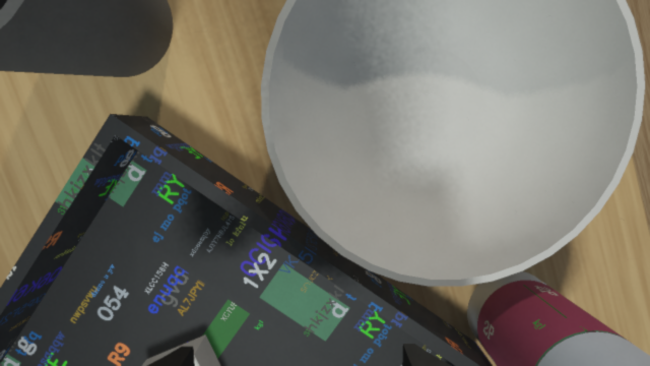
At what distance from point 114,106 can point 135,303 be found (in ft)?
0.339

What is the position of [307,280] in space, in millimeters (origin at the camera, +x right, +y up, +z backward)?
(-9, -51, -217)

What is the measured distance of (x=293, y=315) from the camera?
22.0 centimetres

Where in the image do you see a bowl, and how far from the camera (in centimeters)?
[451,127], 20.7 centimeters

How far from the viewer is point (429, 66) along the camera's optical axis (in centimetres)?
20.3

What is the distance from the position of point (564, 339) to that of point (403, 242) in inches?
2.80

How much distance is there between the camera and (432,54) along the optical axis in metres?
0.202

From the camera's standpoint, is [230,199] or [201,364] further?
[201,364]

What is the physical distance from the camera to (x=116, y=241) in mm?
214

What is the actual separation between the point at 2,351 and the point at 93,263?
6.4 centimetres

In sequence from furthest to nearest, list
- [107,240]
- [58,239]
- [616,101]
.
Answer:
[107,240] → [58,239] → [616,101]

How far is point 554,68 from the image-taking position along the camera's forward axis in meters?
0.188

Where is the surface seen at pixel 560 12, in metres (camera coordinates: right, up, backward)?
(0.101, 0.073, -0.177)

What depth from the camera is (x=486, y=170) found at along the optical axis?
0.676ft

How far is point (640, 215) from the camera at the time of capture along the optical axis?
0.710 ft

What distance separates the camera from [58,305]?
219 mm

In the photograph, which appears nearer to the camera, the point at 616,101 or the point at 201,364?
the point at 616,101
